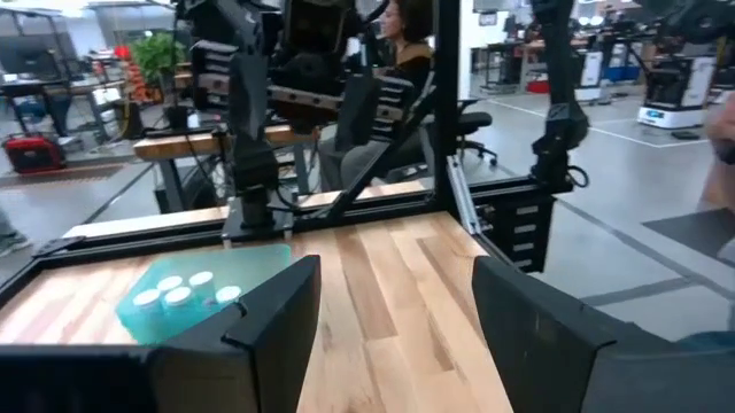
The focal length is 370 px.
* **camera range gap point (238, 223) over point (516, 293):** 0.61 m
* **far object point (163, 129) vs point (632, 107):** Point (632, 107)
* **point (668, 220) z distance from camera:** 2.53 m
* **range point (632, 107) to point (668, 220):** 3.57 m
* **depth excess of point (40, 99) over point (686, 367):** 4.33 m
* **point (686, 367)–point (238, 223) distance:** 0.71 m
